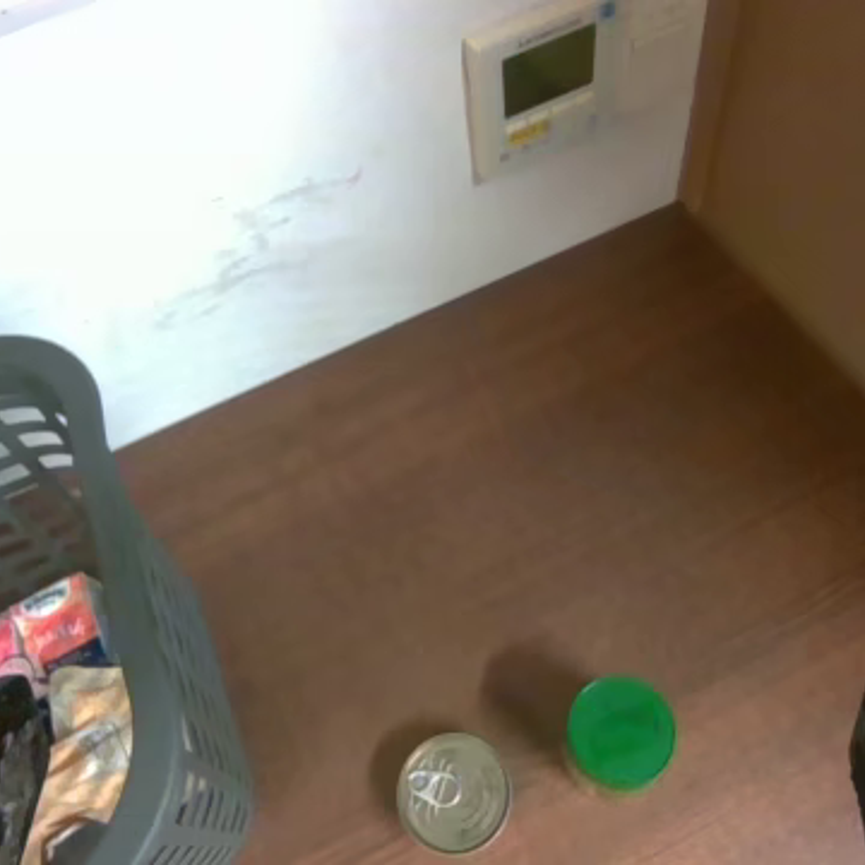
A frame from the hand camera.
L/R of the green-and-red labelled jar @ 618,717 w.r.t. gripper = right
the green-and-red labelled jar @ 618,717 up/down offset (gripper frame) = down by 0.29 m
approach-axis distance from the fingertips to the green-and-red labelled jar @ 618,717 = 0.29 m
